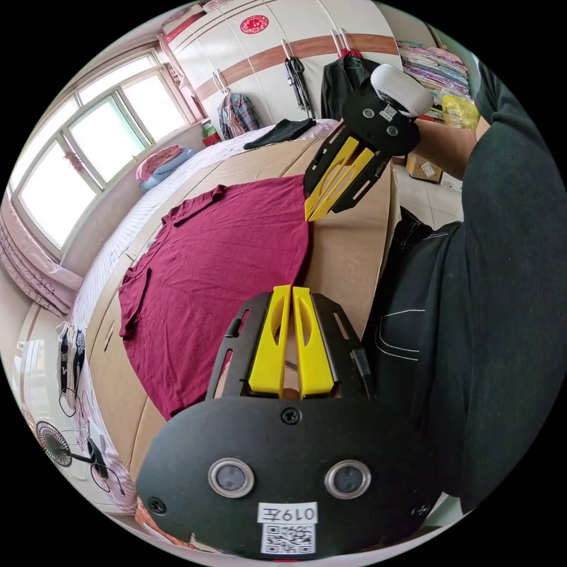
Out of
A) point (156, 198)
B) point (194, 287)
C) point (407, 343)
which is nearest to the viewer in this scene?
point (407, 343)

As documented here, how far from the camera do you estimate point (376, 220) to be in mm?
297

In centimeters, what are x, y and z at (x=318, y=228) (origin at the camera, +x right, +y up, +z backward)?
(6.4, 11.9, -32.4)

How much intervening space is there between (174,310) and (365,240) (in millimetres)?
429

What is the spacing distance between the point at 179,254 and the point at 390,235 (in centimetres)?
53.3

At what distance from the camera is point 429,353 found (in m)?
0.142

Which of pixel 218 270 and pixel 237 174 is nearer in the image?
pixel 218 270

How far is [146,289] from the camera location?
41.8 centimetres

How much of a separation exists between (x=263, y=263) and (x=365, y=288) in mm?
189

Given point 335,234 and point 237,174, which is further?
point 237,174

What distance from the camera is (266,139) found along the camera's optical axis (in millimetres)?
909

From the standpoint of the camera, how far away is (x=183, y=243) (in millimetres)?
448

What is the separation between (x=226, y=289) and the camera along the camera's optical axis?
30.9 centimetres

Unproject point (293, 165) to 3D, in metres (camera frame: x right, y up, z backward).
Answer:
(0.023, 0.417, -0.487)

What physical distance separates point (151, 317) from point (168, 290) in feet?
0.289

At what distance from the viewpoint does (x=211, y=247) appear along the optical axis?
0.385 meters

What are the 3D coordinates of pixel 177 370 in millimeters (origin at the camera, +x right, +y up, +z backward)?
(-207, -159, -251)

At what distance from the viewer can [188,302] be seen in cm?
32.1

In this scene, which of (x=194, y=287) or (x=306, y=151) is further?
(x=306, y=151)

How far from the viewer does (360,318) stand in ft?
0.763

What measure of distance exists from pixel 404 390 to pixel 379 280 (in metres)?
0.170

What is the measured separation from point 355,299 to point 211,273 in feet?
0.957

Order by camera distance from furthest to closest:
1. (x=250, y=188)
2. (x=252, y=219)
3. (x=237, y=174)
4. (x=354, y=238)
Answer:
(x=237, y=174) > (x=250, y=188) > (x=252, y=219) > (x=354, y=238)
